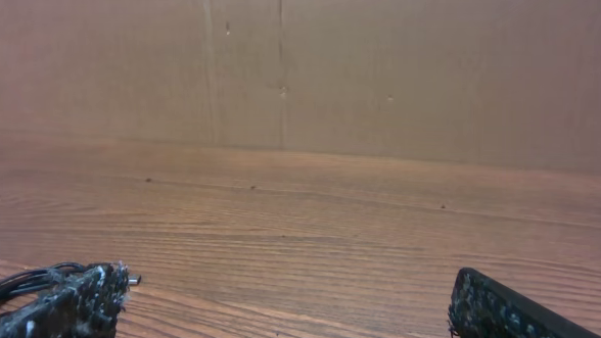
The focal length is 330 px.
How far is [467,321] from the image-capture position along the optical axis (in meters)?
0.089

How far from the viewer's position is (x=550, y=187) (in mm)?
519

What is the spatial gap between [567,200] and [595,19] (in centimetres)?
26.3

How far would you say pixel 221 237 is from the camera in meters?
0.414

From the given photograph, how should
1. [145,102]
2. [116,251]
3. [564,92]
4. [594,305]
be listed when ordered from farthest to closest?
[145,102] → [564,92] → [116,251] → [594,305]

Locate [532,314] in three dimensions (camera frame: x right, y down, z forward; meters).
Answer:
(0.047, 0.029, 0.069)

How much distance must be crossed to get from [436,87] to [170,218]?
46.8 centimetres

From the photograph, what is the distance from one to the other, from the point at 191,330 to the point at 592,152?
2.142 ft

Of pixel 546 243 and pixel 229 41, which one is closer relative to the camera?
pixel 546 243

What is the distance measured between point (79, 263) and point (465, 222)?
0.472 metres

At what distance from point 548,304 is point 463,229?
0.395ft

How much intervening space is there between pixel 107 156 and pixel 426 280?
23.82 inches

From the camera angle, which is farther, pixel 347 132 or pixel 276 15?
pixel 347 132

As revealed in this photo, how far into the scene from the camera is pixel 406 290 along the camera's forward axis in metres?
0.336

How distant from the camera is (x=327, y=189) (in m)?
0.517

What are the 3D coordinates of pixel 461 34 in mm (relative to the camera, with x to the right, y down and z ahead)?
(253, -212, 520)

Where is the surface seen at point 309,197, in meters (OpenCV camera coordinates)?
(0.013, 0.042, 0.495)

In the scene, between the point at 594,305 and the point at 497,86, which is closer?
the point at 594,305

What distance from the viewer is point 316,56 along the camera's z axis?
0.577 meters

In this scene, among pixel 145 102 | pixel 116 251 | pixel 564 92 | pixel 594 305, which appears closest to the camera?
pixel 594 305

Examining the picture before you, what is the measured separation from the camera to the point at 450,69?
544mm

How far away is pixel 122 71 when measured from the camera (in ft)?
2.176

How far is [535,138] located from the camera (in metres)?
0.560
